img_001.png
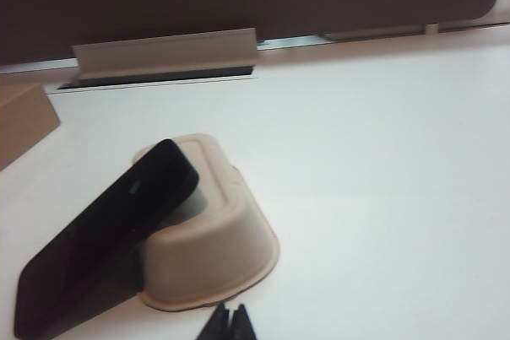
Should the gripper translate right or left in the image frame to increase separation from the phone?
right
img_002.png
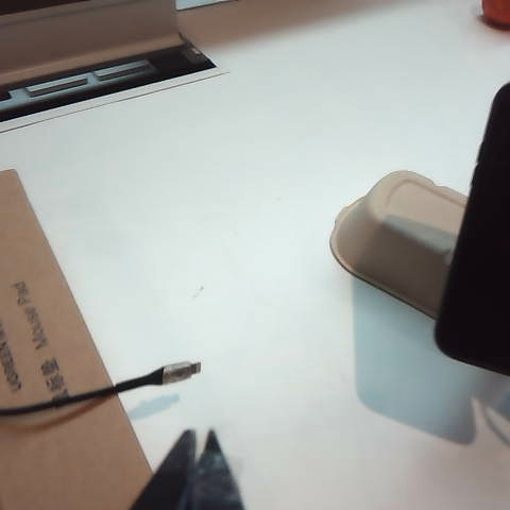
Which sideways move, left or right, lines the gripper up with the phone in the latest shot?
right
